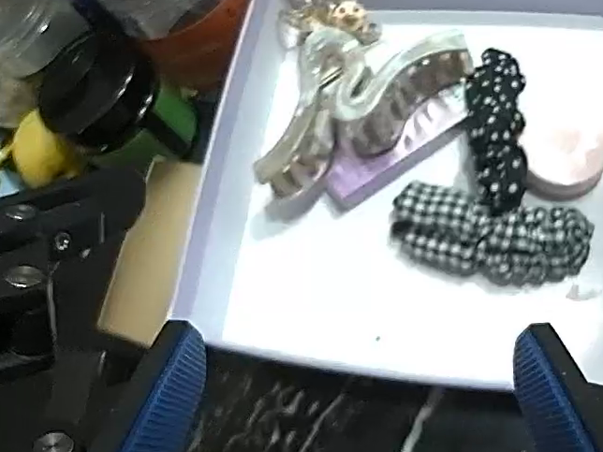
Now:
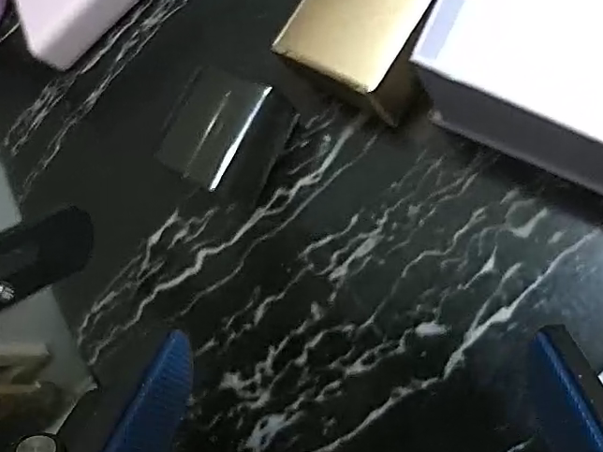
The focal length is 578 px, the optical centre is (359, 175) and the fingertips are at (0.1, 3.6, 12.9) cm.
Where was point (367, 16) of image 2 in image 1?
[148, 296]
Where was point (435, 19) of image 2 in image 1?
[177, 300]
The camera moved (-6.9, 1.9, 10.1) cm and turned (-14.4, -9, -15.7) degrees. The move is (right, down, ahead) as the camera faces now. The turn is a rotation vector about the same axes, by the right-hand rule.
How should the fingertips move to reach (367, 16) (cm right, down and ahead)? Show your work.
Match in image 1: (148, 296)
Lens distortion: too large to triangulate
Estimated depth ≈ 19.3 cm
Right of the camera ≈ 0.3 cm
Down from the camera ≈ -5.5 cm
From the fingertips = (right, down, depth) - fingertips = (0.3, -5.5, 19.3) - (0.1, 3.6, 12.9) = (0.2, -9.1, 6.4) cm
Is that point where the fingertips would close? no
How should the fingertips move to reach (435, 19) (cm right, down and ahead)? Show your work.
Match in image 1: (177, 300)
Lens distortion: too large to triangulate
Estimated depth ≈ 16.5 cm
Right of the camera = (x - centre x) · depth / focal length = (435 - 359) · 16.5 / 578 = 2.2 cm
Down from the camera = (y - centre y) · depth / focal length = (19 - 175) · 16.5 / 578 = -4.5 cm
From the fingertips = (right, down, depth) - fingertips = (2.2, -4.5, 16.5) - (0.1, 3.6, 12.9) = (2.1, -8.1, 3.6) cm
Is that point where the fingertips would close? no
